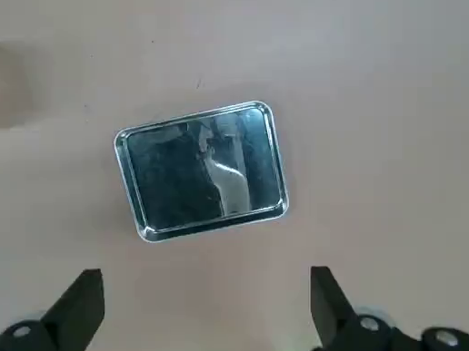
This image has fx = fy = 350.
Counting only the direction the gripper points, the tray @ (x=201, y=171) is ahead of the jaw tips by 44 centimeters.
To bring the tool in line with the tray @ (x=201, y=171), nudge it left.
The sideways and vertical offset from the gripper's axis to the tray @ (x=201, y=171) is 4 centimeters to the left and 4 centimeters down.
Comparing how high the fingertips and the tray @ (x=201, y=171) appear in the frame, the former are lower.
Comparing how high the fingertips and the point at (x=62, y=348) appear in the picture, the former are higher.
